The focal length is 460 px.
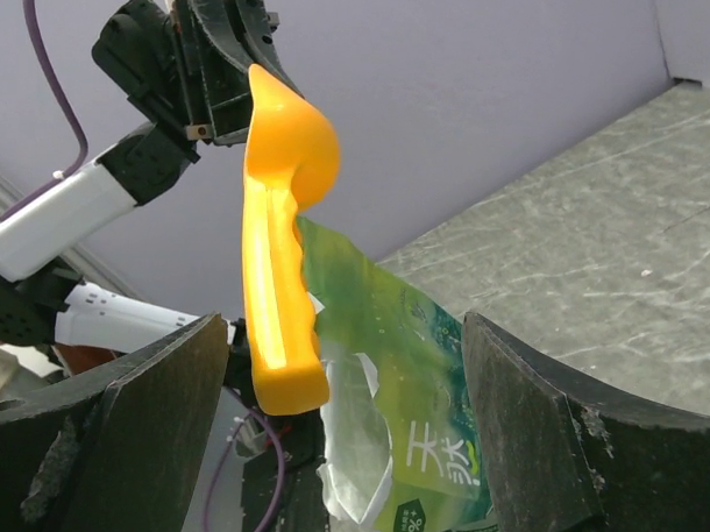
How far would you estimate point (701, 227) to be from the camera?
0.508m

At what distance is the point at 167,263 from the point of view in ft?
2.755

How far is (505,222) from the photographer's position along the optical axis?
28.16 inches

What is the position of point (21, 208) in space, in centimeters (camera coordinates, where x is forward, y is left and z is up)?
(44.8, 32.7, 5.6)

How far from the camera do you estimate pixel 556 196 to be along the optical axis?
69.4 centimetres

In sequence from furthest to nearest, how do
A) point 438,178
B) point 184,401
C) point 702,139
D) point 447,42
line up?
1. point 438,178
2. point 447,42
3. point 702,139
4. point 184,401

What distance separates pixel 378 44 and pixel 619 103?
43.9 centimetres

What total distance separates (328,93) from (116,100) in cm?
31.7

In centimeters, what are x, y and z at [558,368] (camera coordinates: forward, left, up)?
(9.5, -4.3, -2.2)

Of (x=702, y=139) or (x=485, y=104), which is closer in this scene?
(x=702, y=139)

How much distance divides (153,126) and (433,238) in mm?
510

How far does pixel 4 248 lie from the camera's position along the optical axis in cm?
44.6

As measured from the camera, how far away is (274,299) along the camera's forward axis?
150 mm

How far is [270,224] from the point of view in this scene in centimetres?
17.7

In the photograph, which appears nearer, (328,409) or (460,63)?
(328,409)

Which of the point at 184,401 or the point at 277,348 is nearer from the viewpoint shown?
the point at 184,401

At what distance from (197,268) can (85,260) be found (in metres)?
0.184

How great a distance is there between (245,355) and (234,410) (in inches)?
8.24

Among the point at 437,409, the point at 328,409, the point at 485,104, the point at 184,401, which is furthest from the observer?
the point at 485,104

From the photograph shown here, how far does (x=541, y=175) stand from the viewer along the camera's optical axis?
0.757 metres

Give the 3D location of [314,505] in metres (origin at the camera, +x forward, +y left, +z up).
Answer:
(0.518, 0.046, -0.273)

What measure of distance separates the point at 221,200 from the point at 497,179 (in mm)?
493

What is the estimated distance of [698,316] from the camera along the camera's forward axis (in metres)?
0.435
